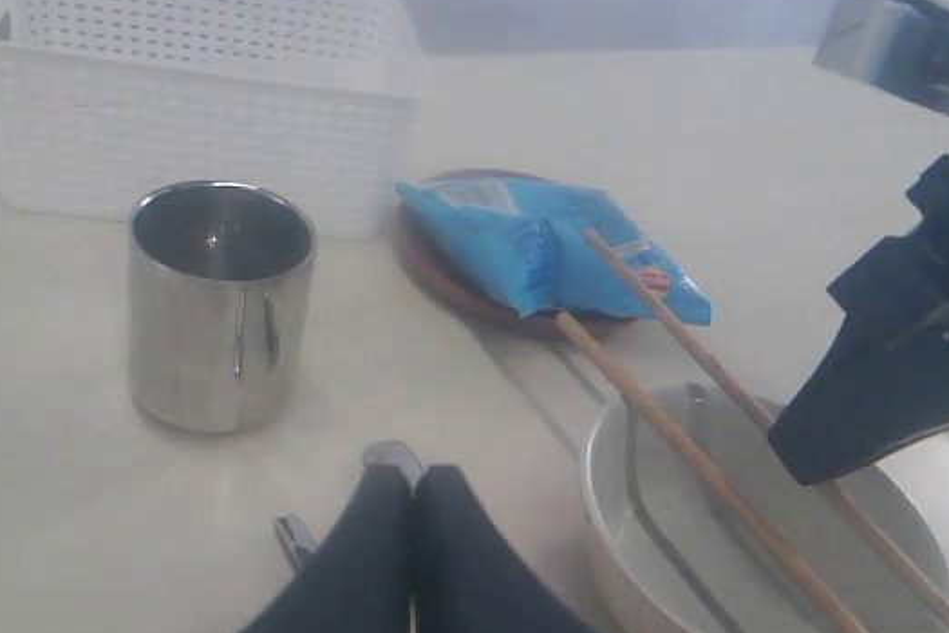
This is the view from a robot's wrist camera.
- Which way would a fan aimed from the barcode at the mug push the air, left or right as seen by the camera?
- Left
- If the photo were rotated 180 degrees, which side of the mug would the barcode be on, left or right?
- Left
